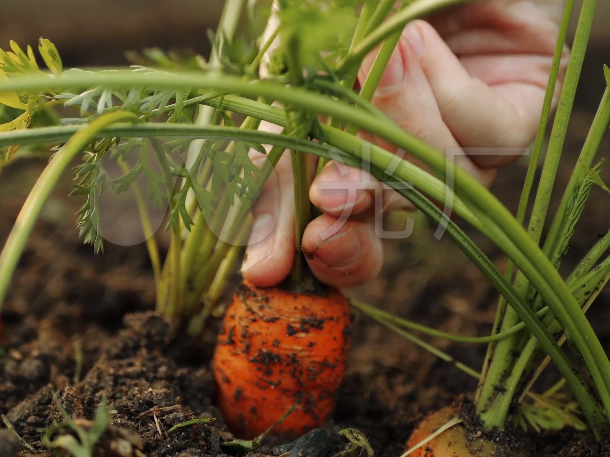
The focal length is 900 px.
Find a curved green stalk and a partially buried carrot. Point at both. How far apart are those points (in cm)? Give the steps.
Curved green stalk: pixel (277, 141), depth ≈ 19.7 cm
Partially buried carrot: pixel (280, 360), depth ≈ 27.2 cm
Offset across the image ≈ 6.2 cm
Depth offset = 27.2 − 19.7 = 7.5 cm
Total distance = √(offset across the image² + depth offset²) = √(6.2² + 7.5²) = 9.7 cm
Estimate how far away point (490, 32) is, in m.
0.334
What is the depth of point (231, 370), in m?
0.276
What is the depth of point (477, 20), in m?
0.332
